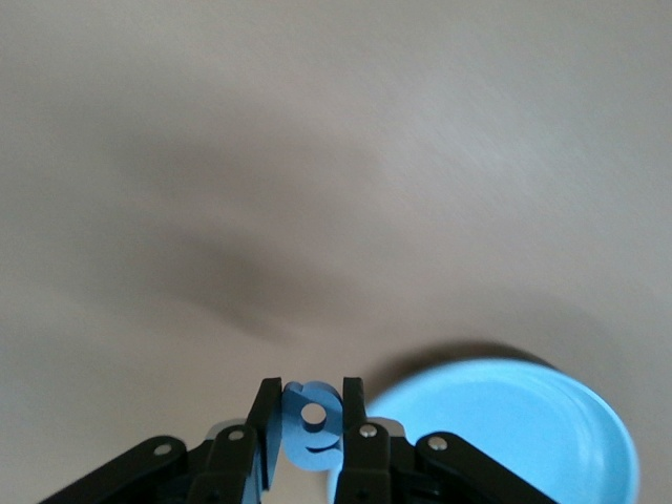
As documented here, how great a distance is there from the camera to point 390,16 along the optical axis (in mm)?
211

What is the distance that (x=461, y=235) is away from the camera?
244 mm

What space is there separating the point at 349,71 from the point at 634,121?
16.2cm

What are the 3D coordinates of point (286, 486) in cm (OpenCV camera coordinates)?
(-3.8, 16.9, 29.2)

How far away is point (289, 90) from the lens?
0.725 ft

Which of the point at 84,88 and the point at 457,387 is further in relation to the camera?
the point at 457,387

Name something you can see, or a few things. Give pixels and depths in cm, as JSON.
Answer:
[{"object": "blue plate", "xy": [525, 431], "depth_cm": 27.6}]

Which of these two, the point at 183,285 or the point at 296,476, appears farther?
the point at 296,476

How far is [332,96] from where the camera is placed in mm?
222

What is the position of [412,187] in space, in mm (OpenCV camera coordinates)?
(43, -38, 236)

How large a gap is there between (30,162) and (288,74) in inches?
6.14

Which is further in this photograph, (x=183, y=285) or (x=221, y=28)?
(x=183, y=285)

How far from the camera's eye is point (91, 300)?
0.830 feet

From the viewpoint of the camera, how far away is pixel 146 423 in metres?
0.278

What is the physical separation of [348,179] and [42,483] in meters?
0.307

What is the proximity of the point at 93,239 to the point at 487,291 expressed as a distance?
24.3 centimetres

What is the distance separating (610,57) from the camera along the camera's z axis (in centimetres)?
21.7

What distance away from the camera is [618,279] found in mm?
251
